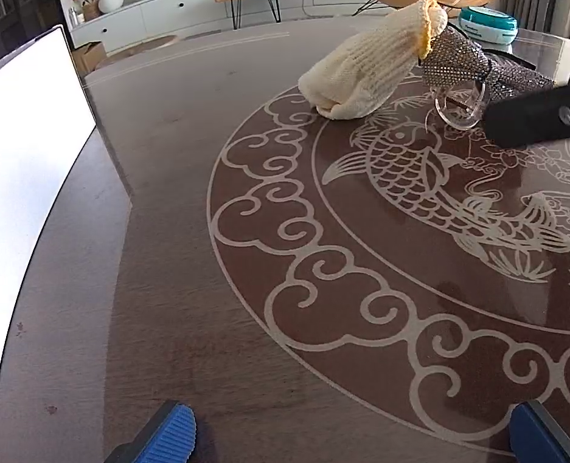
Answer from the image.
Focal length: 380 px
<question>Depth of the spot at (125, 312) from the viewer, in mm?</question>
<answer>Close to 151mm.</answer>
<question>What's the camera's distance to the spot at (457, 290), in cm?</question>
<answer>The depth is 13.3cm.</answer>
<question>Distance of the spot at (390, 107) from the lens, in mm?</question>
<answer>Depth: 241mm.</answer>
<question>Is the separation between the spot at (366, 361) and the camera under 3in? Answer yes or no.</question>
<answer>No.</answer>
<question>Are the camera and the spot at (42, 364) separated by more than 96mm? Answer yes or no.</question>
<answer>Yes.</answer>
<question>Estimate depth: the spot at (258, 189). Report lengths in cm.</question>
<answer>19.2cm or so.</answer>
